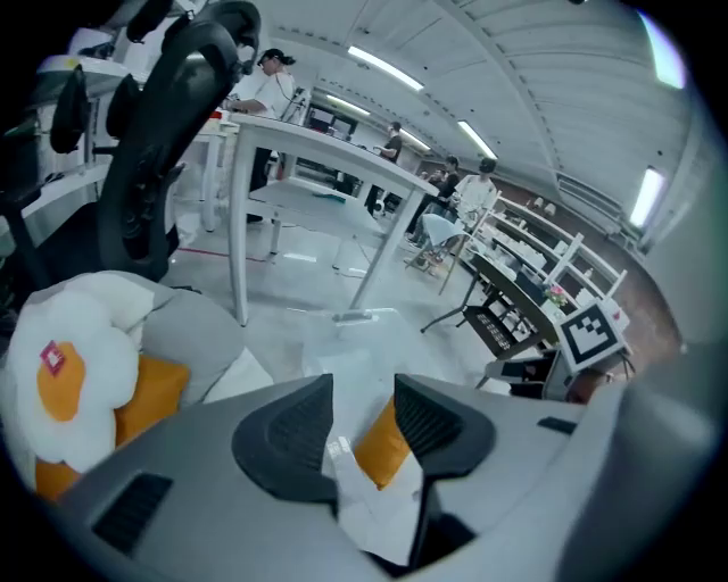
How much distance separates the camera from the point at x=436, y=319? 1.144 meters
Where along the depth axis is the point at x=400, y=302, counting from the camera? 1.418 meters
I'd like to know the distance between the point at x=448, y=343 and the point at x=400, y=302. 0.509 meters
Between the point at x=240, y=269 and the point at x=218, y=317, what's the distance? 0.243 meters
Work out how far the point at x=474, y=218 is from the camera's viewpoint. 1.698 meters
